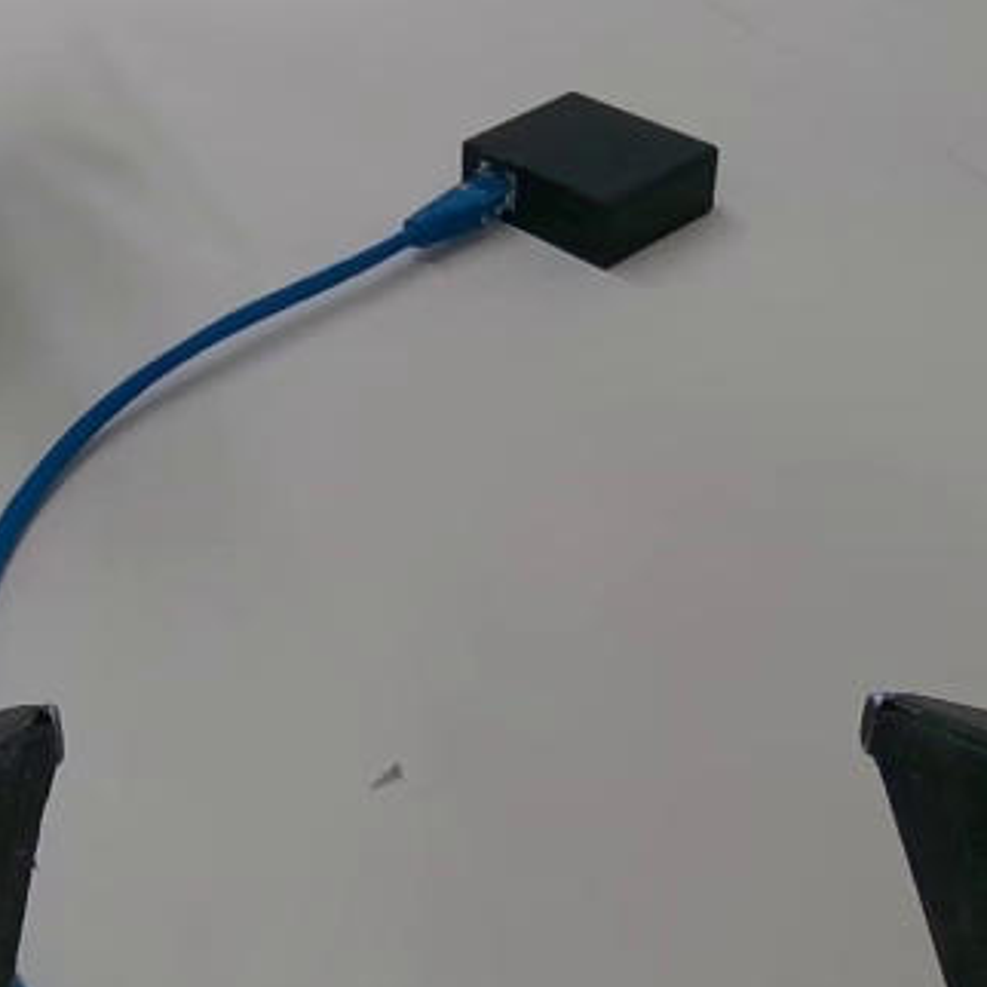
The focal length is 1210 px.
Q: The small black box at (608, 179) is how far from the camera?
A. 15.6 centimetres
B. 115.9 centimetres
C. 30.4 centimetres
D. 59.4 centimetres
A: C
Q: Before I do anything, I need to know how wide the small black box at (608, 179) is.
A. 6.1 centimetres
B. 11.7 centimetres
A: A
